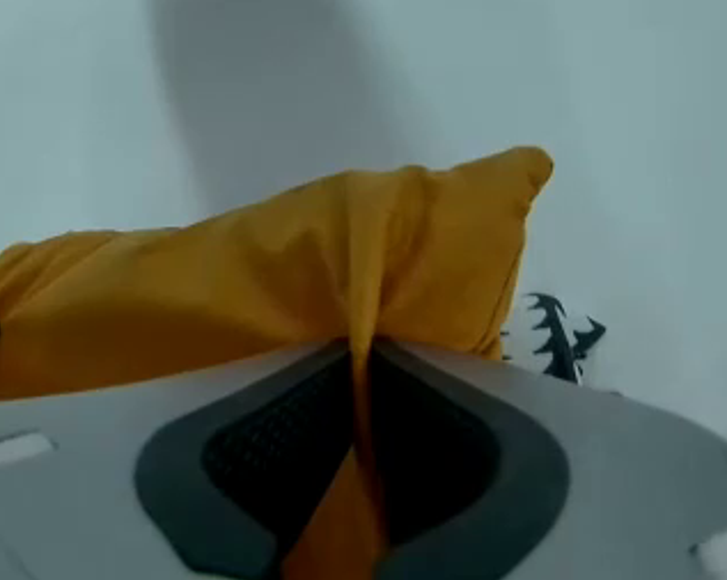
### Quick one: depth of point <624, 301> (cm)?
26.6 cm

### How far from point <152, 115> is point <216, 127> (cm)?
9.6 cm

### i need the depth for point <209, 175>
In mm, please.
323 mm

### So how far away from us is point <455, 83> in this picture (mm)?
220 mm

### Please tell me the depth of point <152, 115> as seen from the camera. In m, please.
0.313 m

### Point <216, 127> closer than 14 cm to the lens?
No

